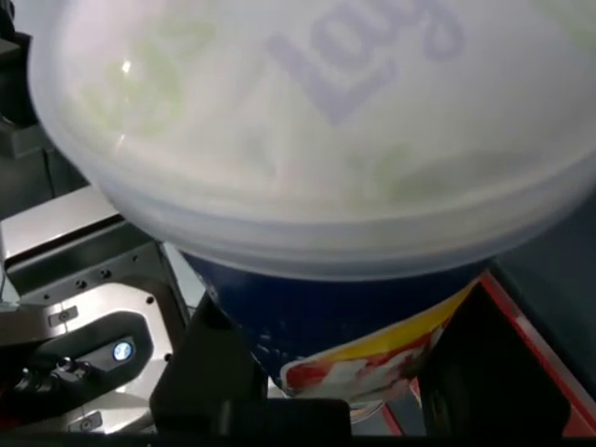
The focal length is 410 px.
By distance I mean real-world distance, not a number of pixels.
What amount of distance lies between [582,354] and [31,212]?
0.466 m

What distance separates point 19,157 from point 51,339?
0.711 ft

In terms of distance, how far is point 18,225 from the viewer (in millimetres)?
406

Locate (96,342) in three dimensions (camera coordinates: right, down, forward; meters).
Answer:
(-0.185, 0.109, 0.373)

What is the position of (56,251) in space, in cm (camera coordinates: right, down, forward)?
(-23.8, 2.8, 40.1)

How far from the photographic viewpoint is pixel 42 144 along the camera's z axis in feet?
1.494

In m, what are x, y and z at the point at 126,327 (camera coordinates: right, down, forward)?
(-0.160, 0.096, 0.377)

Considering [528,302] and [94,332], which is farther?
[94,332]

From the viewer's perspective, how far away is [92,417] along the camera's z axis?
0.342m

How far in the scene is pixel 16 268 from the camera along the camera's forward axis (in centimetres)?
39.3

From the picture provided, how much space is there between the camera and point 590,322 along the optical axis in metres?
0.184

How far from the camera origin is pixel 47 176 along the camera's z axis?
1.424ft

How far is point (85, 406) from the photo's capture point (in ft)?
1.149

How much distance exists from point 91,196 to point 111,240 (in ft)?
0.168

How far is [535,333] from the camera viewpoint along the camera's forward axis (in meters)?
0.195

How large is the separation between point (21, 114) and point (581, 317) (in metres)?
0.534

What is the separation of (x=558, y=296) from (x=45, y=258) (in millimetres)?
425

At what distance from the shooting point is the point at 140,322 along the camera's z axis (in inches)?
14.72

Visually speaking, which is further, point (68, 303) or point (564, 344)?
point (68, 303)
